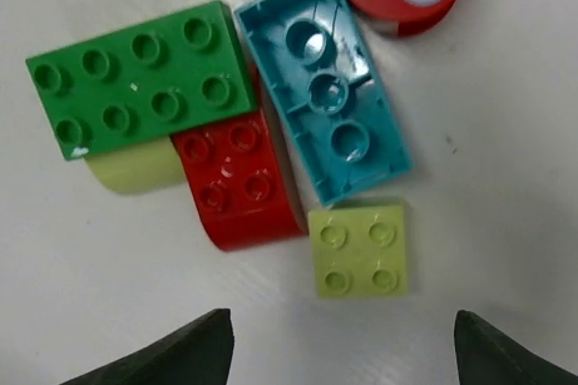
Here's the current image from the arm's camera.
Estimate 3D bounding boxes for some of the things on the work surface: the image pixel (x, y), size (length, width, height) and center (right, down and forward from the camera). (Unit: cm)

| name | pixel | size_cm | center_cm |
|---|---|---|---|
| red toy block | [240, 177] | [4.8, 3.3, 2.4] | [-1.4, -0.6, 17.2] |

